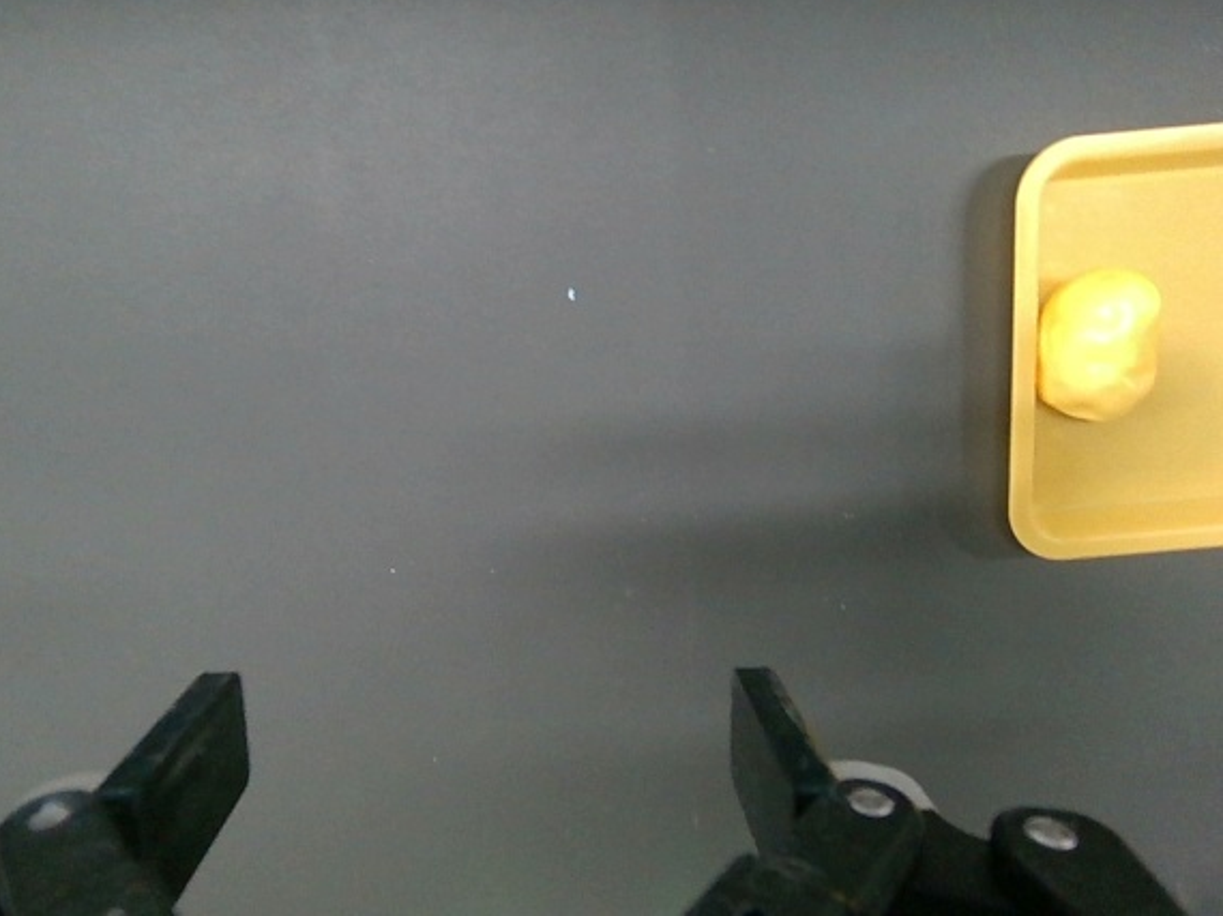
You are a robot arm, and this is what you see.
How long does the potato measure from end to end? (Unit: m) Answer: 0.092 metres
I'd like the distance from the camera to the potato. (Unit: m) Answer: 0.485 metres
